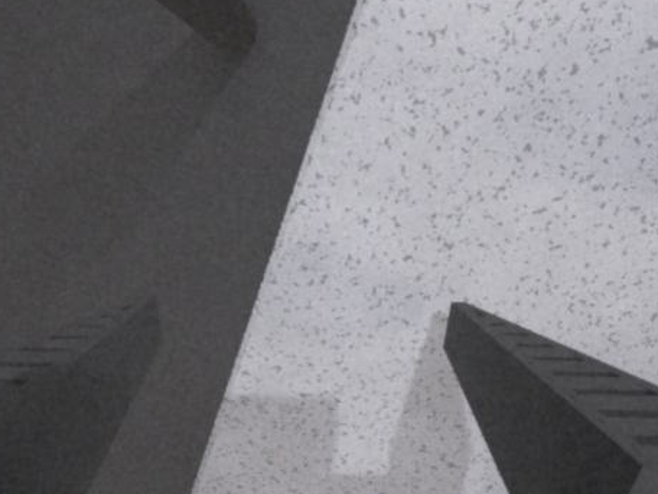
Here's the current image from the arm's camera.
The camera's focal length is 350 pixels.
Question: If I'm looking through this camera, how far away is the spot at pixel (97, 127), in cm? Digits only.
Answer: 70.6

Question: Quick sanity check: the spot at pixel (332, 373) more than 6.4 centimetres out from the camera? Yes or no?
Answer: Yes.

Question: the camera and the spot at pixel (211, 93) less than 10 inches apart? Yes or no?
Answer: No.

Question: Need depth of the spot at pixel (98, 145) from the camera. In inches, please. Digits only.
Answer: 28.3

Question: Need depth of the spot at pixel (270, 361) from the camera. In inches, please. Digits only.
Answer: 5.1

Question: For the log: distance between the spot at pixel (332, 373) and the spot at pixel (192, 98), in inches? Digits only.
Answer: 28.4

